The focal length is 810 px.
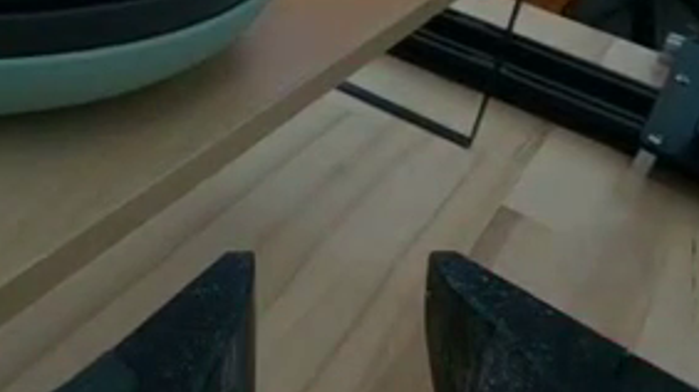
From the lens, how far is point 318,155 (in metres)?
0.484

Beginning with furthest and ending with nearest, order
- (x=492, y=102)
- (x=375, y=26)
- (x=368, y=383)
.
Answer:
(x=492, y=102) > (x=368, y=383) > (x=375, y=26)

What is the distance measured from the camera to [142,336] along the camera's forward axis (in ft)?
0.255

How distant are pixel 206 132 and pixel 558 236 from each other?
11.71 inches

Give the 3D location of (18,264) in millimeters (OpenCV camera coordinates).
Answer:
(-70, 14, 165)

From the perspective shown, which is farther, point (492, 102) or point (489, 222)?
point (492, 102)

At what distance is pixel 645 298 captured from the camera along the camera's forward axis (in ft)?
1.445

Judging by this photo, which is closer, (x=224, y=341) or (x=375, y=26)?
(x=224, y=341)

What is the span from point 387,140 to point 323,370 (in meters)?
0.196

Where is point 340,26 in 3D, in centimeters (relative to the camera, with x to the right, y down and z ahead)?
(-0.4, -6.1, 28.4)

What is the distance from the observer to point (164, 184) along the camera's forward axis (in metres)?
0.198

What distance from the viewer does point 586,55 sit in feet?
2.077

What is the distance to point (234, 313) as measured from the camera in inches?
3.31

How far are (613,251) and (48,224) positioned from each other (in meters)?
0.362

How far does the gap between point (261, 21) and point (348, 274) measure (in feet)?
0.553

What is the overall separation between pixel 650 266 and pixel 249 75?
30.4 cm

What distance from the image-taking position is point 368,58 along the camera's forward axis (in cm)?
28.3

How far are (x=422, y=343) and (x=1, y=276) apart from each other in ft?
0.810

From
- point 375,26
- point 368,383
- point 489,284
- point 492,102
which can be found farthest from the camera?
point 492,102

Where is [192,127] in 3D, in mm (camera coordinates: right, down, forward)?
(-43, -19, 217)

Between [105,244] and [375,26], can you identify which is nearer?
[105,244]

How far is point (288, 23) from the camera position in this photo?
0.910 ft

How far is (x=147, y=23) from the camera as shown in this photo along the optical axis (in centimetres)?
18.1
